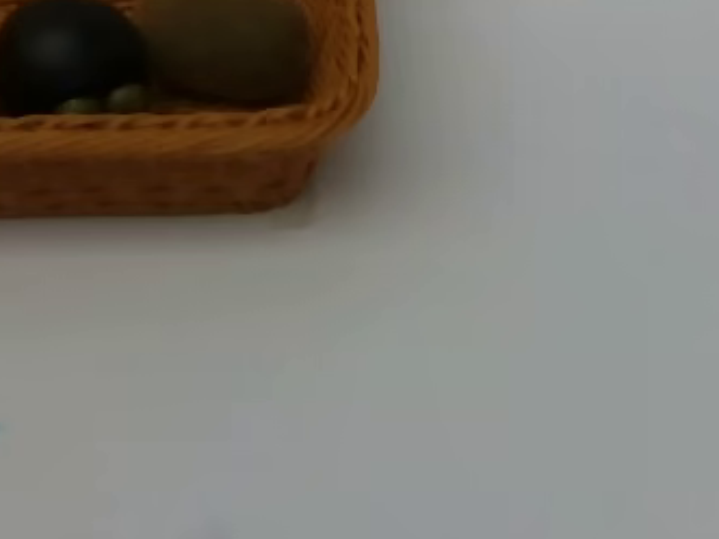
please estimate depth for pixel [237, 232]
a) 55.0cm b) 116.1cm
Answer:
a
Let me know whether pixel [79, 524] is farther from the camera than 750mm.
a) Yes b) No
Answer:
b
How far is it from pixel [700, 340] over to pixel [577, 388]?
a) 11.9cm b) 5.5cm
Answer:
b
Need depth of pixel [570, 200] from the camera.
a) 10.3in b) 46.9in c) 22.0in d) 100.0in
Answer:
c
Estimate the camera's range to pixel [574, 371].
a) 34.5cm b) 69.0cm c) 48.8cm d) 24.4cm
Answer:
c
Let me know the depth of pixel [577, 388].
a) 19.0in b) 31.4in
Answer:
a
